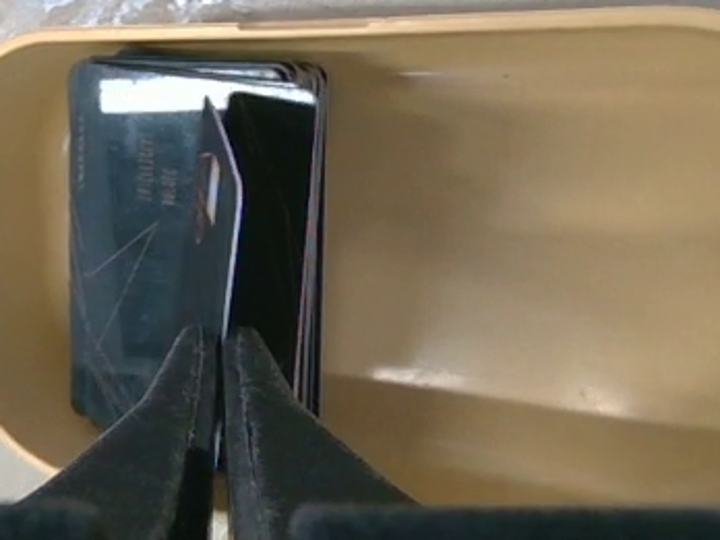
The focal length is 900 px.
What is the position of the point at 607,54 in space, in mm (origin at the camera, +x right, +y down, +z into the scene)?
(46, -41, 177)

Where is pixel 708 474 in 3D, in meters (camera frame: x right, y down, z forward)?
(0.067, 0.040, 0.188)

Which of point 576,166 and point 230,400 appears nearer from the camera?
point 230,400

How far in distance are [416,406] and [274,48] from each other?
0.285 feet

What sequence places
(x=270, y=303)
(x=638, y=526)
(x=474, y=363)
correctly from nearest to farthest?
(x=638, y=526), (x=270, y=303), (x=474, y=363)

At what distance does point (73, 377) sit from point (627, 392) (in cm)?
12.3

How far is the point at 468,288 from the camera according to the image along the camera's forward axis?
0.199 meters

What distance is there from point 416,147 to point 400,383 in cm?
5.4

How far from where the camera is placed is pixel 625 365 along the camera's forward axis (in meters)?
0.191

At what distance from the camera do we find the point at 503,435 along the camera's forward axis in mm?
203

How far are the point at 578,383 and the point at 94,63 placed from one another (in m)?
0.122

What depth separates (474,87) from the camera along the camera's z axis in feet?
0.621

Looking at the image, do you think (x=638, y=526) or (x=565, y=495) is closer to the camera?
(x=638, y=526)

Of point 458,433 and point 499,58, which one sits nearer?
point 499,58

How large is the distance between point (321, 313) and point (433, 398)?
0.032m

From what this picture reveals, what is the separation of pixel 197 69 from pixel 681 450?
0.123 m

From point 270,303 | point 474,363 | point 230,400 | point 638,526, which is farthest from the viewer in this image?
point 474,363

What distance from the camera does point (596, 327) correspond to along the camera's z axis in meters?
0.192

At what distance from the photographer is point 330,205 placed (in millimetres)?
206

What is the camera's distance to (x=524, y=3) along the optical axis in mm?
186

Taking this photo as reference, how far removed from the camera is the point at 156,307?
0.193 m

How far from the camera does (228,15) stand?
209mm

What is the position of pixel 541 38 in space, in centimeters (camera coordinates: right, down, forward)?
(3.3, -4.4, 17.5)
